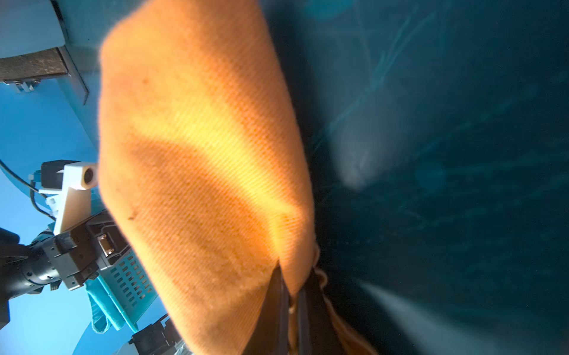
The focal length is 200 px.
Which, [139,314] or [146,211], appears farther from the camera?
[139,314]

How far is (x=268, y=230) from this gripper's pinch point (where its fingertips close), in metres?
0.04

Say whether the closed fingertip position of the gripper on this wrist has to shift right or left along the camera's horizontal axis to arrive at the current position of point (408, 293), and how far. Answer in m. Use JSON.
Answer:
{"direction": "right", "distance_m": 0.045}

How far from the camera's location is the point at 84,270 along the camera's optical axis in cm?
25.0

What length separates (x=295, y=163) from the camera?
67 millimetres

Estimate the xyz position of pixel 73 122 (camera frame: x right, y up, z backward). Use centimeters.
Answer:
(-67.2, 14.5, -63.8)

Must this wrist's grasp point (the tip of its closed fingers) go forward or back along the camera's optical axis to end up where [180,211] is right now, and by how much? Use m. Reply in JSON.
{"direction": "back", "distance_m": 0.022}

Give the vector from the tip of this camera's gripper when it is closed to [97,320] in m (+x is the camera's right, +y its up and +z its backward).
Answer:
(-0.332, -0.198, -0.260)

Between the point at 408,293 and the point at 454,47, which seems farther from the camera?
the point at 408,293

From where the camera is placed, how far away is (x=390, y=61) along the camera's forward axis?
0.05 m

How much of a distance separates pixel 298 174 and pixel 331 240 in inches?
1.44

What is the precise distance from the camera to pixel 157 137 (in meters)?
0.06

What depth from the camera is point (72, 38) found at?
26.6 cm

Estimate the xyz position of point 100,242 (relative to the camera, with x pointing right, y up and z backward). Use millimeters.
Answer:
(-236, -86, -257)

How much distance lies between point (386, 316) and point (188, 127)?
4.03 inches

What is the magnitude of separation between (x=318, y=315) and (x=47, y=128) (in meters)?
0.92

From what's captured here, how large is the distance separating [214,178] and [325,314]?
2.24 inches

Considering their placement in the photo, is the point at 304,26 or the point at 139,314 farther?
the point at 139,314

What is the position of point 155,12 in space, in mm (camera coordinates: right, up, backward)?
(-32, 37, -50)

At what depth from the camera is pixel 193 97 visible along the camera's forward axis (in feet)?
0.18

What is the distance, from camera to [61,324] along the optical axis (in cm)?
62.7

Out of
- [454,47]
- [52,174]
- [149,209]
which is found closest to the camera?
[454,47]

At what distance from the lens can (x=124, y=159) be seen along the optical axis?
6.7 cm

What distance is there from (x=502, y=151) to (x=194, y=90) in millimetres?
73

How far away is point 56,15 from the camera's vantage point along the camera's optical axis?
25.9 cm

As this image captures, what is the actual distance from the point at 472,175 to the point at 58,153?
92.9cm

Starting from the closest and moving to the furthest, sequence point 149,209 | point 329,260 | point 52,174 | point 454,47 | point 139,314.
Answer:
1. point 454,47
2. point 149,209
3. point 329,260
4. point 52,174
5. point 139,314
